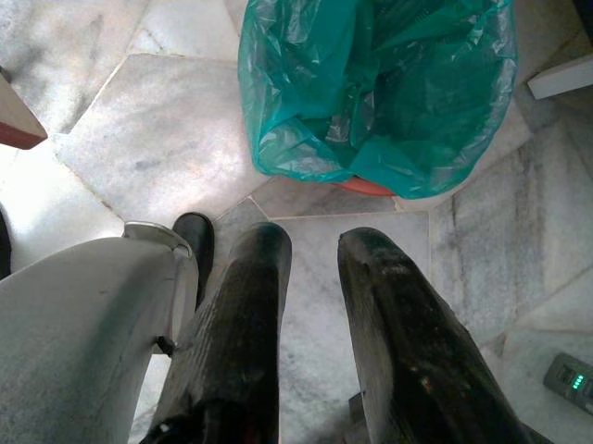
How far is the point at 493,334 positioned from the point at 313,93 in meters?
0.602

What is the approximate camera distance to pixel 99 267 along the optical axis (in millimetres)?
172

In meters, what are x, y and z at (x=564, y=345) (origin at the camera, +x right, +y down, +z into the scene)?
(0.532, 0.255, 0.726)

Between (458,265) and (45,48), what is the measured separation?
0.771m

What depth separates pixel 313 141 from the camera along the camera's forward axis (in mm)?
330

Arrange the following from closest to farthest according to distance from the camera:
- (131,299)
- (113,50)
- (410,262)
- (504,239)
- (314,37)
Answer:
(410,262) < (131,299) < (314,37) < (113,50) < (504,239)

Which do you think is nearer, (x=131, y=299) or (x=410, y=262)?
(x=410, y=262)

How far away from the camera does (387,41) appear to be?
45.1 centimetres

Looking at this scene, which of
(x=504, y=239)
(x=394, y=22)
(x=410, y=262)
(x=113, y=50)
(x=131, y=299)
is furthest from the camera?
(x=504, y=239)

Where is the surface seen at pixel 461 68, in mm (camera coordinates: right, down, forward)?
(176, -155, 390)

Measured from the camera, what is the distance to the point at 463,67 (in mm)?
388

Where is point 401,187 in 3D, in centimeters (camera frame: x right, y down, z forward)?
(9.8, -2.7, 34.2)

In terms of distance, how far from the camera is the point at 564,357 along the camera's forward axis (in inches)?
30.25

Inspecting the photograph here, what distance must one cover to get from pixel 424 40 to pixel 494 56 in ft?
0.336

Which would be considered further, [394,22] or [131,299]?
[394,22]

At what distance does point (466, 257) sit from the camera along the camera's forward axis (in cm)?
68.9

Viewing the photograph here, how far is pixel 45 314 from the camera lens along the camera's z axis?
12.9cm

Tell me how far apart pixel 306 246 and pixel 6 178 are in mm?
481

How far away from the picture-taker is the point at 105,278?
16.5 centimetres

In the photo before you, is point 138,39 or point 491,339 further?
point 491,339

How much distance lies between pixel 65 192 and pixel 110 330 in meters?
0.533

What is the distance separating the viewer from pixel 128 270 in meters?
0.185

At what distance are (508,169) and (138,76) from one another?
2.156 feet
